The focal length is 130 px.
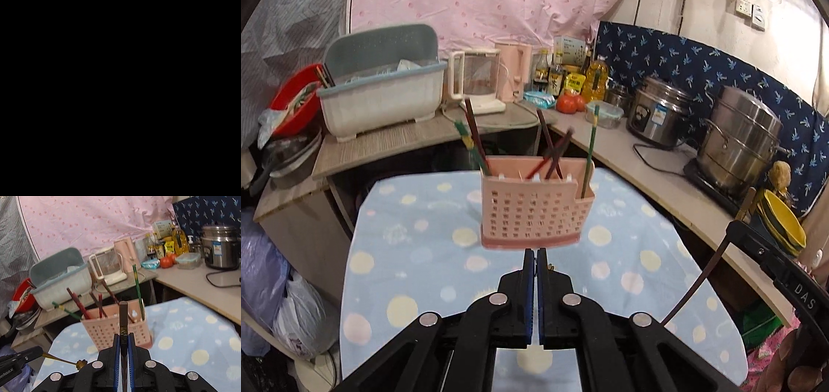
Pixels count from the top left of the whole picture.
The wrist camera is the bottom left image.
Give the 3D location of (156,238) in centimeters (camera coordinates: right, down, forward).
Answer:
(30.0, -47.0, 105.8)

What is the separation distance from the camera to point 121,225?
1017 millimetres

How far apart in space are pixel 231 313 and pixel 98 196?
113.9 cm

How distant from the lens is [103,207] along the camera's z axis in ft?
3.002

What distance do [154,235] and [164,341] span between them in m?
0.919

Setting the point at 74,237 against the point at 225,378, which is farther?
the point at 74,237

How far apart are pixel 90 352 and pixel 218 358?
42.7cm

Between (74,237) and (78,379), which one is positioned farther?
(74,237)

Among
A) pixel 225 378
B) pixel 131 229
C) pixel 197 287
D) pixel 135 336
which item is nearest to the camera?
pixel 225 378

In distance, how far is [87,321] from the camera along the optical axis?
0.377 m

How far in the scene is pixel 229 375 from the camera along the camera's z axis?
0.666 ft

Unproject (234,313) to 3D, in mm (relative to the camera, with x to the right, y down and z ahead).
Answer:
(386, 58, 336)

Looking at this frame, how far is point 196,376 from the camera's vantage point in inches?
2.25

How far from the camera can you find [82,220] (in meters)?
0.907

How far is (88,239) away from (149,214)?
23.49 inches

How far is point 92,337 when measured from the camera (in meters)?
0.408

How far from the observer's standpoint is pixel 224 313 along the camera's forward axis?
369 mm
